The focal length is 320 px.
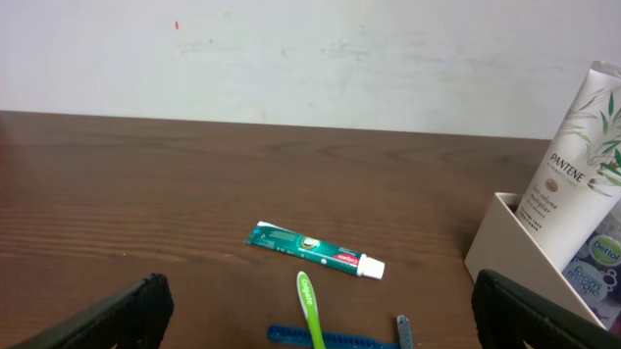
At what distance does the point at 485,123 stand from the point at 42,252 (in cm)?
70.6

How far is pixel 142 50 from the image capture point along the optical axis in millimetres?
539

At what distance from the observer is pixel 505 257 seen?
26.5cm

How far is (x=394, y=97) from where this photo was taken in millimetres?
592

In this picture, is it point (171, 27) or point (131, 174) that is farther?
point (171, 27)

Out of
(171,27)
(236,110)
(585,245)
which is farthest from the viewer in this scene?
(236,110)

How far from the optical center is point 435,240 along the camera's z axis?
364 mm

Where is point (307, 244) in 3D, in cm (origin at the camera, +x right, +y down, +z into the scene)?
(-0.3, 7.1, 32.2)

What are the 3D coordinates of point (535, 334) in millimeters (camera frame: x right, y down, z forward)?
(49, 35, 68)

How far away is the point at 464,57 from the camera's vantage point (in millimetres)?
555

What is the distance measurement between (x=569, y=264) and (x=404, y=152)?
314mm

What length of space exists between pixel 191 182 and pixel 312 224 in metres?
0.178

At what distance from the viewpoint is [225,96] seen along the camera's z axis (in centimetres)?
58.5

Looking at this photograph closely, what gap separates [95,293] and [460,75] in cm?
61.5

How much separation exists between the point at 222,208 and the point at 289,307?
16.1cm

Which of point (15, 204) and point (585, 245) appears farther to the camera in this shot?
point (15, 204)

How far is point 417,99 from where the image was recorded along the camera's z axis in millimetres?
594

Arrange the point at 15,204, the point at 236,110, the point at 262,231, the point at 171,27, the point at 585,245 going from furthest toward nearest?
the point at 236,110 → the point at 171,27 → the point at 15,204 → the point at 262,231 → the point at 585,245

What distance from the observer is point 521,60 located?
22.02 inches

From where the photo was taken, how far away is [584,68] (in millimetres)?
569

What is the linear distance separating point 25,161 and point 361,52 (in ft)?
1.752

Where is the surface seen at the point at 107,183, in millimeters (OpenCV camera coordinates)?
(-264, 12, 414)

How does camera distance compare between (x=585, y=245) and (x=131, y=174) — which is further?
(x=131, y=174)
